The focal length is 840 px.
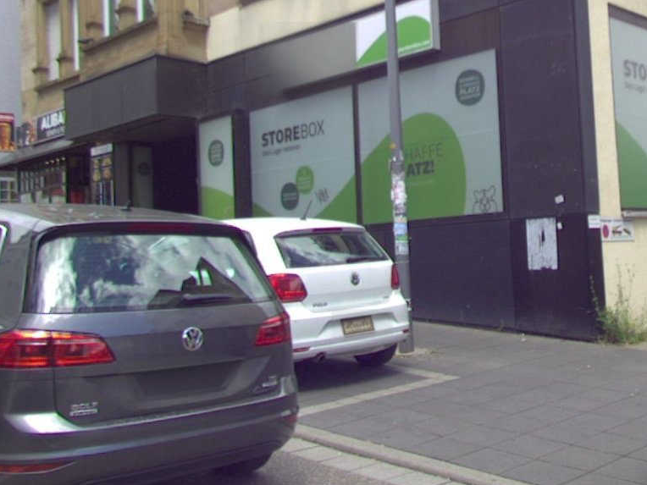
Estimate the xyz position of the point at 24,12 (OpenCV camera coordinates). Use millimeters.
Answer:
(-8066, -6177, 24500)

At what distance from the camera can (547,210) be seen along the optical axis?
9791 mm

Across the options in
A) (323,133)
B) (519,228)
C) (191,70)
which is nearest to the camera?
(519,228)

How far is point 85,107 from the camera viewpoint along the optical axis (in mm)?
16629

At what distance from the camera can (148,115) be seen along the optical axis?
1512cm

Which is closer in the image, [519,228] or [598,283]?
[598,283]

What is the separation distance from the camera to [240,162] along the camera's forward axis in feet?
47.3

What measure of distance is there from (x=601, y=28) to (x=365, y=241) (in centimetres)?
419

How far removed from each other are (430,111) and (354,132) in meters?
1.50

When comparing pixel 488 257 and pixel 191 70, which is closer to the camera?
pixel 488 257

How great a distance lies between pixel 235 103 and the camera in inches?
572

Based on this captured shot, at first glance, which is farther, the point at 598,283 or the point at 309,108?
the point at 309,108

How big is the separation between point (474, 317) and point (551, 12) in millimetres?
3813

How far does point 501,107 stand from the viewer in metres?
10.3

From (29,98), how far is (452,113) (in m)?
13.7

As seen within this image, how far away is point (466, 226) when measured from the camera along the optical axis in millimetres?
10811

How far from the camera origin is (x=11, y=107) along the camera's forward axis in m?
24.2

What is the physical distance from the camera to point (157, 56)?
14935 millimetres

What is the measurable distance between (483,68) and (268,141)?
14.8 ft

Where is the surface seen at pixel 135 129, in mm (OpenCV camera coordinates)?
(-3430, -2067, 16434)

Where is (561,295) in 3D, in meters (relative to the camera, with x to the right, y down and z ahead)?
(2.77, 0.62, 9.64)

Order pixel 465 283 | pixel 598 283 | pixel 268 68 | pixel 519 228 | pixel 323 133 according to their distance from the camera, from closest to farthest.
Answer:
1. pixel 598 283
2. pixel 519 228
3. pixel 465 283
4. pixel 323 133
5. pixel 268 68

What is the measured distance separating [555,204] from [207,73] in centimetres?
788
